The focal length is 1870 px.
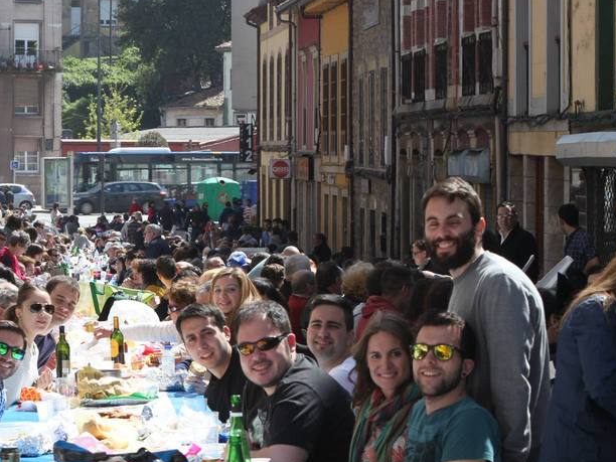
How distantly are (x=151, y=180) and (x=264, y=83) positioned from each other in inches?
723

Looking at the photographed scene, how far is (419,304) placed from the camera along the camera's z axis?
9.30m

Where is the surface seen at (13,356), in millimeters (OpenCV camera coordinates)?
(-1580, 674, 9984)

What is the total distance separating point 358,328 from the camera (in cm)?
1114

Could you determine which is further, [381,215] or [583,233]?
[381,215]

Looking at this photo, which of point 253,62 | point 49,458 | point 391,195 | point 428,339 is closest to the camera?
point 428,339

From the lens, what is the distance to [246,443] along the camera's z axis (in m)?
6.61

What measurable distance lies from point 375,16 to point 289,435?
3108 cm

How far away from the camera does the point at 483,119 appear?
27.7 m

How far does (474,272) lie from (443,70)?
24010 mm

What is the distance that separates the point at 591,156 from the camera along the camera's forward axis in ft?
68.4

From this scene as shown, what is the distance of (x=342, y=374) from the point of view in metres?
9.71

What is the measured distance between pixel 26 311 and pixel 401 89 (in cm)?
2397

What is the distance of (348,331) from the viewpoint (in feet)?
33.7

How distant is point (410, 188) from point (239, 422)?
28.3m

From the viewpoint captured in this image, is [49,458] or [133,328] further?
[133,328]

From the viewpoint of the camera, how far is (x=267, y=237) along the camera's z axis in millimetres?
42660

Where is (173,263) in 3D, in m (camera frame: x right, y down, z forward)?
(-1.33, 0.32, 18.54)

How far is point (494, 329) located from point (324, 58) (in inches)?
1552

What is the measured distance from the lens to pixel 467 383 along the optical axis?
741 centimetres

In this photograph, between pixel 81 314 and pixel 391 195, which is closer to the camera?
pixel 81 314

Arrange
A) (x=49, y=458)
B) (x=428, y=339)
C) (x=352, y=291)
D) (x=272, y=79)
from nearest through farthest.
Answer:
(x=428, y=339), (x=49, y=458), (x=352, y=291), (x=272, y=79)

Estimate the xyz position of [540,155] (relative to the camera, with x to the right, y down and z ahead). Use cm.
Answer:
(308, -100, 2508)
